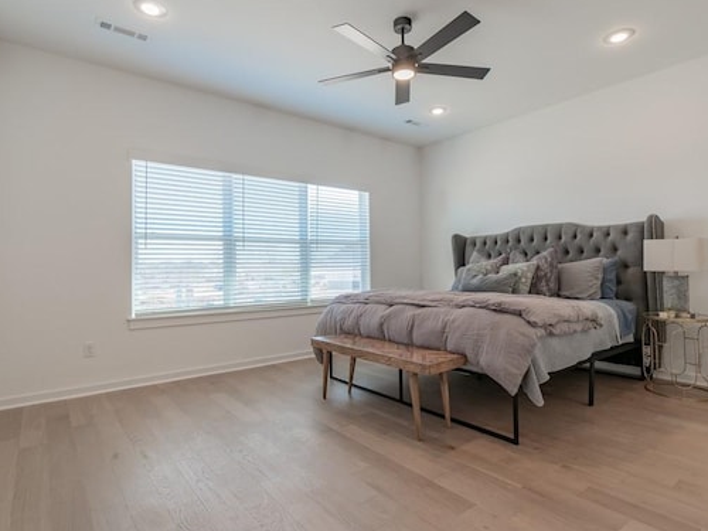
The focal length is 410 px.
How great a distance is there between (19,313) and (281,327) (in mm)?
2214

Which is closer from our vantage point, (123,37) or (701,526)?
(701,526)

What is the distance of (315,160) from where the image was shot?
4837 millimetres

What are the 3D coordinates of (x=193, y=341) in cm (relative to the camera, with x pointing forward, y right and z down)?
(389, -151, 72)

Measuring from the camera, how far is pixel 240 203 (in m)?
4.27

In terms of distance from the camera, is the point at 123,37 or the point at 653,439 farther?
the point at 123,37

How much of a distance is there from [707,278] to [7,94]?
224 inches

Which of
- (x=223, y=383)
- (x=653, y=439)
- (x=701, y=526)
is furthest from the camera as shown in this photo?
(x=223, y=383)

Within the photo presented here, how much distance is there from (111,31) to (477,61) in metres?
2.79

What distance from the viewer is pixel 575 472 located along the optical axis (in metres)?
1.94

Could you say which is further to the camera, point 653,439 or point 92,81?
point 92,81

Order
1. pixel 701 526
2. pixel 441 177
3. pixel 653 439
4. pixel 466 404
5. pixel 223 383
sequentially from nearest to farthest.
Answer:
pixel 701 526 → pixel 653 439 → pixel 466 404 → pixel 223 383 → pixel 441 177

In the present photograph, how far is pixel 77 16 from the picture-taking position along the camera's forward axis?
2807 mm

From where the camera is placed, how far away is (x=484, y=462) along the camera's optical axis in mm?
2065

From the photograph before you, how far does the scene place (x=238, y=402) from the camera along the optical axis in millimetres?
3079

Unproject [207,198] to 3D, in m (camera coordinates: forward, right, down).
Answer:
(4.07, -1.43, -0.65)

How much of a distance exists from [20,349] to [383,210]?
4.00m

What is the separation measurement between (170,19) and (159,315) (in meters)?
2.36

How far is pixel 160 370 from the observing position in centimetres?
370

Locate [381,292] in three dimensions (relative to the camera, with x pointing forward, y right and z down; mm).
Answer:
(3518, 240, 232)

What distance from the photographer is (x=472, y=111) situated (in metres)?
4.54

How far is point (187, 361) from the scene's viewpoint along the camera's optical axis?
385 cm

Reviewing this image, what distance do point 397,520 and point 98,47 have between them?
3.77m
